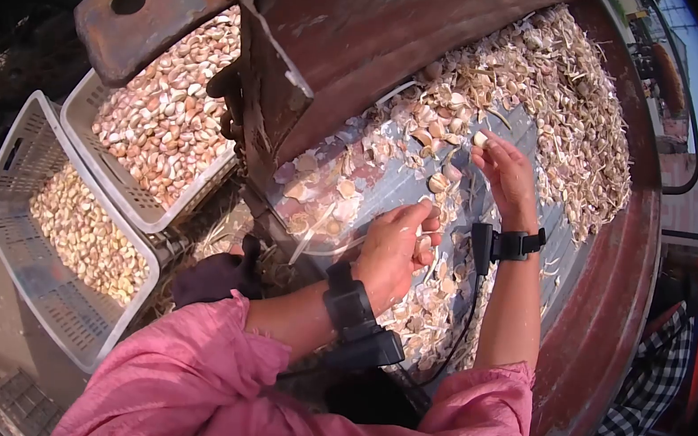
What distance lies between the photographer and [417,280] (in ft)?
1.162

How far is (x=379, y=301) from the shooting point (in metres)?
0.231

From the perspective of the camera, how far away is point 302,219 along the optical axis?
0.294m

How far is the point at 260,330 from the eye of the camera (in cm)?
20.6

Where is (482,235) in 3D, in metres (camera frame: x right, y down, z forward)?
(0.177, 0.023, 0.332)

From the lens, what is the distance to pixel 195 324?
0.190 meters

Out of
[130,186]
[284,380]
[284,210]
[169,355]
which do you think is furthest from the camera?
[284,380]

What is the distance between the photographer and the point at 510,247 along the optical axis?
29.9cm

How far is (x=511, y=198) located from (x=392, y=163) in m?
0.162

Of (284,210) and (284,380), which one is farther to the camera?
(284,380)

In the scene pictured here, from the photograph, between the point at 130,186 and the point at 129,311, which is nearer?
the point at 129,311

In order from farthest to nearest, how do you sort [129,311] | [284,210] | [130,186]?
1. [130,186]
2. [129,311]
3. [284,210]

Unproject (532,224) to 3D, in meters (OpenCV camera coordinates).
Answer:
(0.229, 0.007, 0.285)

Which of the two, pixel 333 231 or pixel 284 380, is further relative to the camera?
pixel 284 380

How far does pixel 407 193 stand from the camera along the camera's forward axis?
0.354 meters

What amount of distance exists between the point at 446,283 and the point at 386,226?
17.8 centimetres

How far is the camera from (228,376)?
0.594 feet

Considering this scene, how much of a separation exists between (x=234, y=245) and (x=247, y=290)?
0.406 m

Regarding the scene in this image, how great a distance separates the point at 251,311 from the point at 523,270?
0.307m

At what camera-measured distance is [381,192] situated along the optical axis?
0.341 m

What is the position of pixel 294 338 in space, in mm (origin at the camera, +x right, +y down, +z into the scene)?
(-45, 103, 215)

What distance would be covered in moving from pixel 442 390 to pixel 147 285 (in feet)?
1.552

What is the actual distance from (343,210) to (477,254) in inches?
7.53
